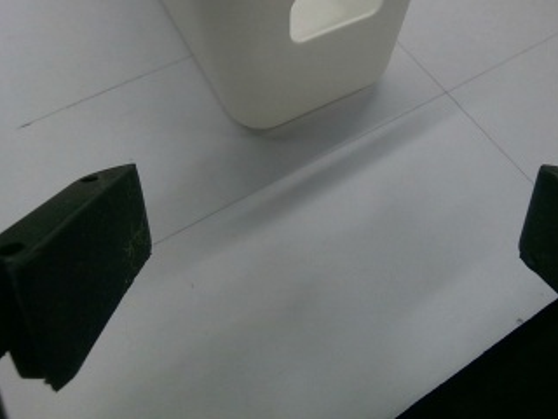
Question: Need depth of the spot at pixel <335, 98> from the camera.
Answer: 185 millimeters

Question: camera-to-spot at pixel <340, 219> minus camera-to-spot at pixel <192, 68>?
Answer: -43 millimeters

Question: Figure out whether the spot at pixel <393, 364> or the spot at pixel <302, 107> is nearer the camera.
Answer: the spot at pixel <393, 364>

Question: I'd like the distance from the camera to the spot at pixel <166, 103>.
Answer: 197 millimeters

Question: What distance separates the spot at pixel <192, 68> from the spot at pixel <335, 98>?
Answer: 80 millimeters

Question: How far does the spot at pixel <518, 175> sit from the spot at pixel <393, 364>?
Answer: 106 millimeters

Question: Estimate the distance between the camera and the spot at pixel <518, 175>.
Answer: 168 millimeters

